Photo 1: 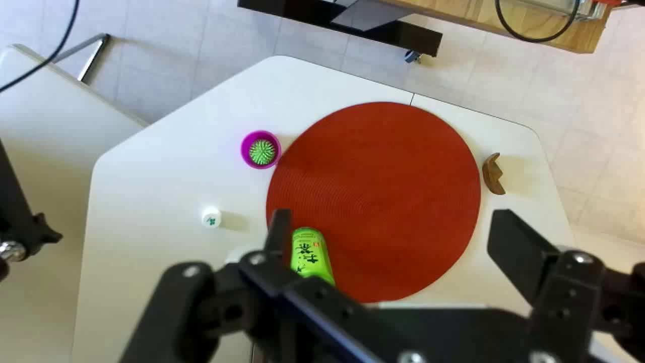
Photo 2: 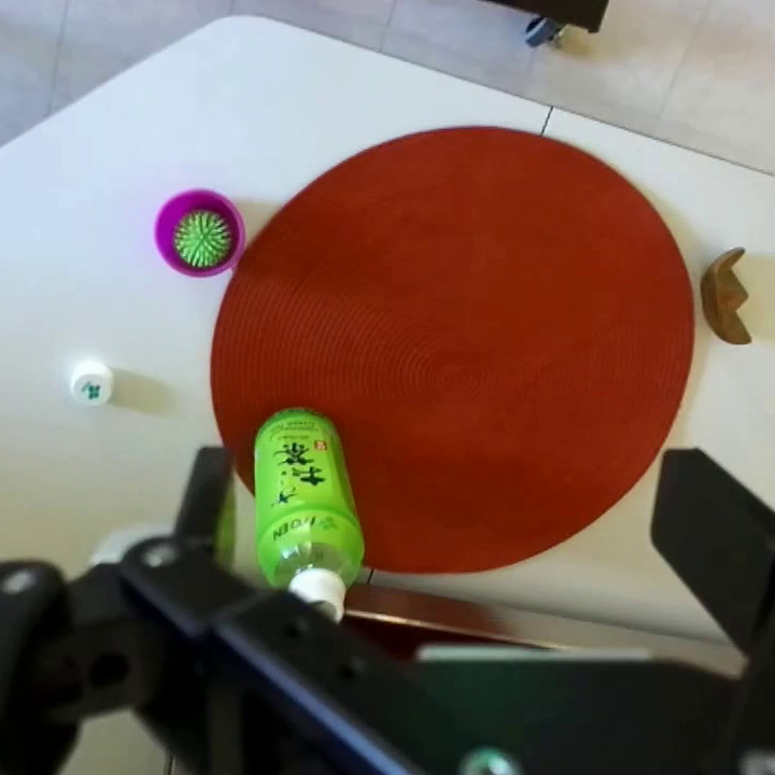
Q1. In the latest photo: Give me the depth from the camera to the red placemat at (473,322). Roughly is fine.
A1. 582mm

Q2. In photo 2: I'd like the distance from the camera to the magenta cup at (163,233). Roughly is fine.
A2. 523mm

